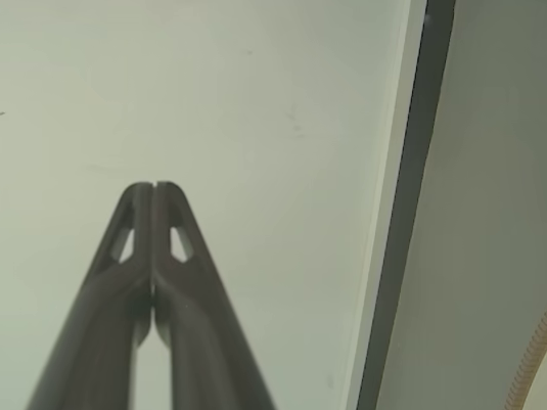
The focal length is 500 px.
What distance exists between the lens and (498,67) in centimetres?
62.9

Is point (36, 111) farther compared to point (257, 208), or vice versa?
point (257, 208)

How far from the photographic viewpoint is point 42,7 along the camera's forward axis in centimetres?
52.1

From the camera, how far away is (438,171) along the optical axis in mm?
748

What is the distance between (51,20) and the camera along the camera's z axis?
1.739 feet

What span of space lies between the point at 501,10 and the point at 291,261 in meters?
0.425

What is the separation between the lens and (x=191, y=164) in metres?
0.664

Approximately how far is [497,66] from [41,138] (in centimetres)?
56.5

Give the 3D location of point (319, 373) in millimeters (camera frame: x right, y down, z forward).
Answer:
(77, 298, 913)

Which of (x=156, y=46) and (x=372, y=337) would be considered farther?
(x=372, y=337)

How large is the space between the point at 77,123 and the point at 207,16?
0.690 ft

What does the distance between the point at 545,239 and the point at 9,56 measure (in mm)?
644

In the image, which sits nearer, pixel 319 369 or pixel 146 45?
pixel 146 45

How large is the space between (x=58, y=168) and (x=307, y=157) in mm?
342

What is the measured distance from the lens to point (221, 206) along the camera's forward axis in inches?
27.80

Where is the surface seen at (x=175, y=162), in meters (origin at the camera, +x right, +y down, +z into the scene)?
(-0.133, -0.059, 0.656)

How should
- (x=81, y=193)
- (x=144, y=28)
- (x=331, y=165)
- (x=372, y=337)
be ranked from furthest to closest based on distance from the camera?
1. (x=372, y=337)
2. (x=331, y=165)
3. (x=81, y=193)
4. (x=144, y=28)

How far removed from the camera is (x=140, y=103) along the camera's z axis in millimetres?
606

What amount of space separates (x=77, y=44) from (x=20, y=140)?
145 mm

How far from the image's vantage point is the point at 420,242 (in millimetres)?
800

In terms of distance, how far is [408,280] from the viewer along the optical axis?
2.749ft

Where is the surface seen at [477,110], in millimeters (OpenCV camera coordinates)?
(252, -119, 669)

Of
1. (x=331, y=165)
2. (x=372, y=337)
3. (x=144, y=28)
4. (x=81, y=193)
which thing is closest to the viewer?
(x=144, y=28)
